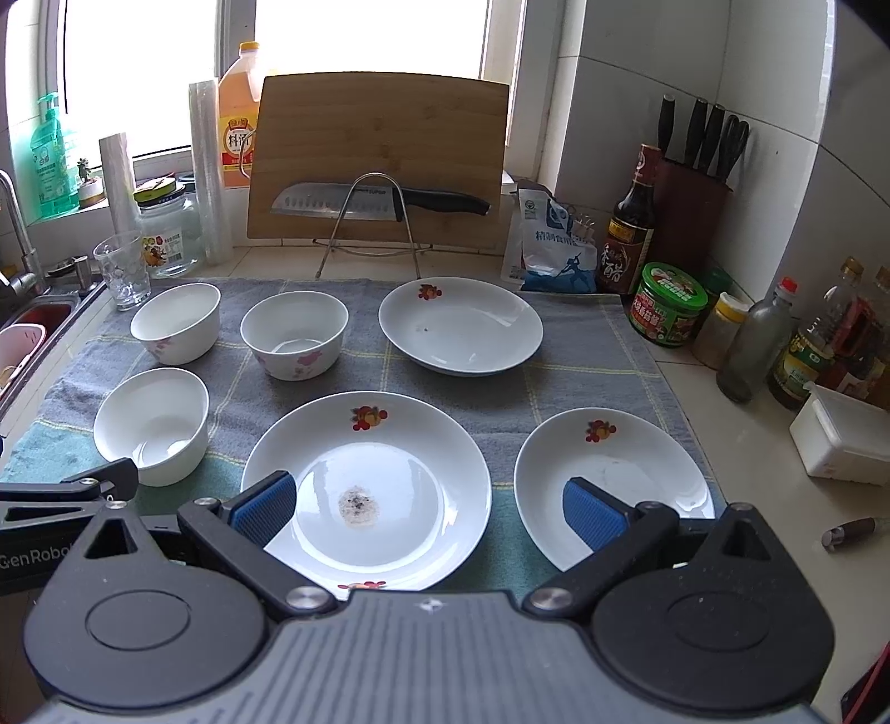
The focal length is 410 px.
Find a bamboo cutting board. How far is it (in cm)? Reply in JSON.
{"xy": [434, 131], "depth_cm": 49.3}
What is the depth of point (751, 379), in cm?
40.9
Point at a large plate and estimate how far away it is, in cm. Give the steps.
Location: (461, 328)
Endpoints: (379, 322), (542, 332)
Apparent size = sqrt((542 - 379)**2 + (332 - 322)**2) = 163 px
Actual size ~ 17.9 cm
Depth = focal length * actual size / apparent size = 410 * 17.9 / 163 = 45.0 cm
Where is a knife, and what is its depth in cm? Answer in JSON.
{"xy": [301, 199], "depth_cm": 51.1}
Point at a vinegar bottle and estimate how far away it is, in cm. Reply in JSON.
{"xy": [242, 81], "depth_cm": 46.3}
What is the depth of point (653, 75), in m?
0.439
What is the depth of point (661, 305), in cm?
48.0
